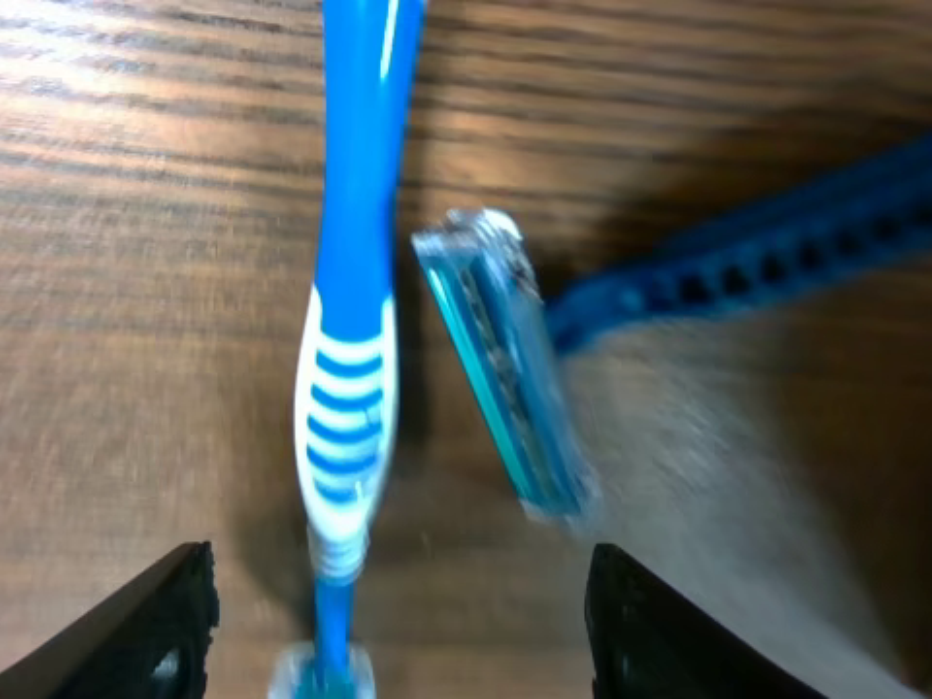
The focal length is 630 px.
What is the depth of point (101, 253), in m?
0.09
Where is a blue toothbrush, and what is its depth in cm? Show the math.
Position in the image: (346, 371)
Edges: (301, 346), (395, 353)
Apparent size = sqrt((395 - 301)**2 + (353 - 346)**2) = 94 px
True size ~ 1.3 cm
Depth = focal length * true size / apparent size = 630 * 1.3 / 94 = 8.7 cm
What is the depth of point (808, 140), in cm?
8.0
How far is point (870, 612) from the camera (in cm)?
12.3
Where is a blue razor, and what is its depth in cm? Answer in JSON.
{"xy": [911, 197], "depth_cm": 7.8}
